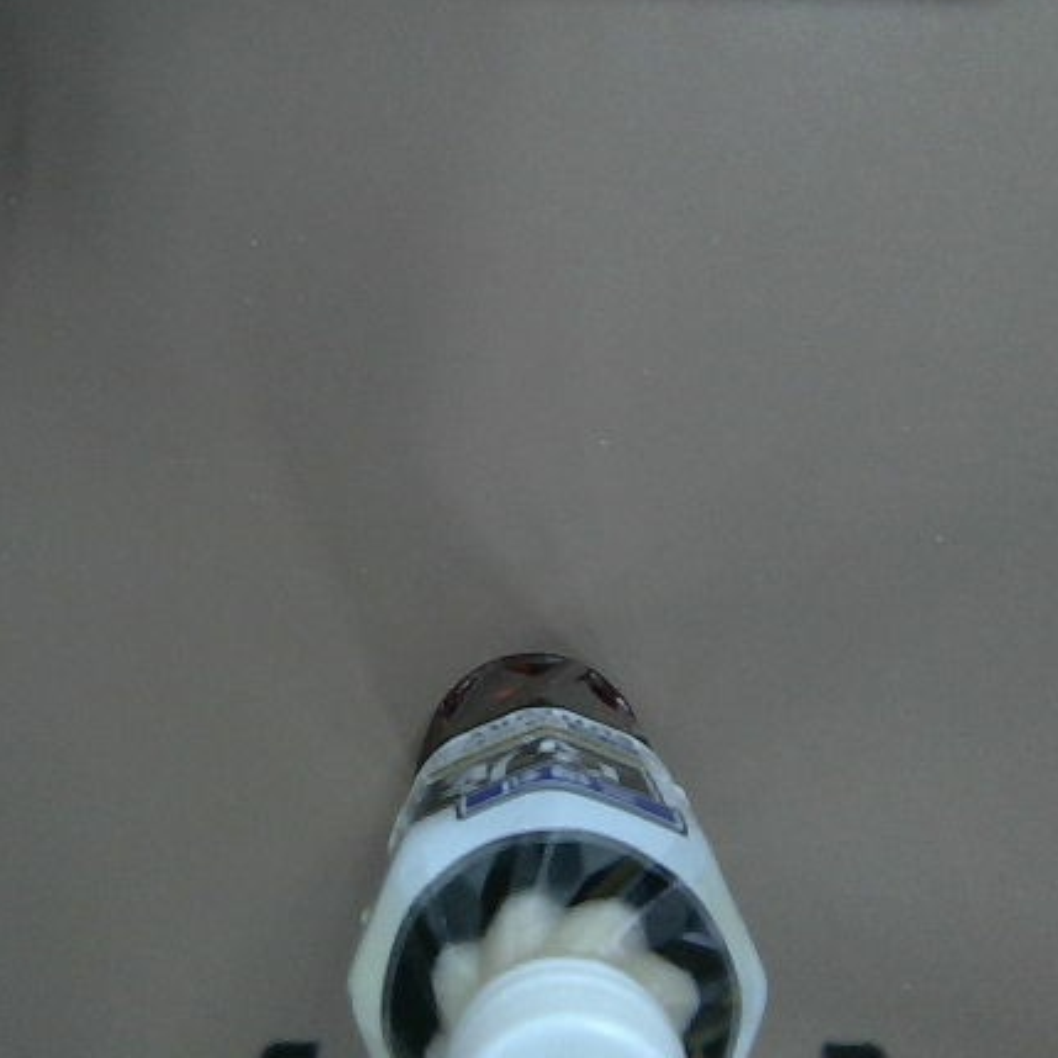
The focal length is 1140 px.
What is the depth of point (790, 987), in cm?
33.8
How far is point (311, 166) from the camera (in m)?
0.356
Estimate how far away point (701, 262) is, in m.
0.351
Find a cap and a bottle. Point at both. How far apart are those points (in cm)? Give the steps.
Cap: at (578, 1022), depth ≈ 15.9 cm
Bottle: at (568, 812), depth ≈ 20.0 cm
Difference in the image plane ≈ 1.7 cm
Depth difference = 20.0 - 15.9 = 4.1 cm
Total distance = √(difference in the image plane² + depth difference²) = √(1.7² + 4.1²) = 4.4 cm
